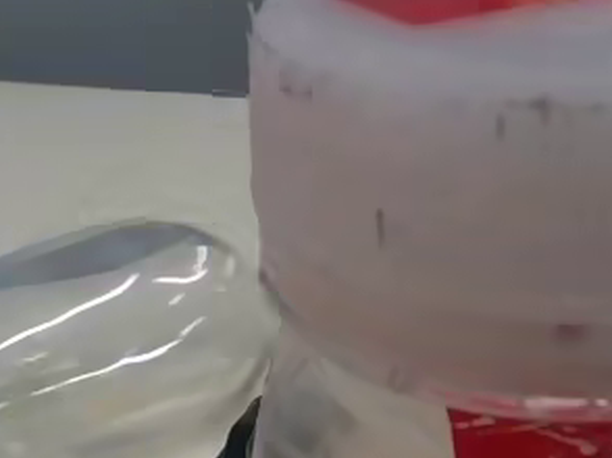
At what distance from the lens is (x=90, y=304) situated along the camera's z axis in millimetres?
248

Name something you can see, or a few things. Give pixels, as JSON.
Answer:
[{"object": "wine glass", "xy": [103, 348]}]

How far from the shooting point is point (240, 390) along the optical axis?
27.8cm

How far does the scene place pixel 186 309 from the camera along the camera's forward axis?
25.8cm

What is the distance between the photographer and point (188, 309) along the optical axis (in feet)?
0.85

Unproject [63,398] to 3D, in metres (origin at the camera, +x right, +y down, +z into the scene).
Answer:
(-0.070, 0.050, 0.244)

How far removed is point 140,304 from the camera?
0.828 ft

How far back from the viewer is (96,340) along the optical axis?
0.804 ft

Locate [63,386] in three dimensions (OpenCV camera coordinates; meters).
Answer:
(-0.069, 0.046, 0.243)

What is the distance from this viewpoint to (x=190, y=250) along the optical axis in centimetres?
26.7

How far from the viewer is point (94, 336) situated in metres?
0.24
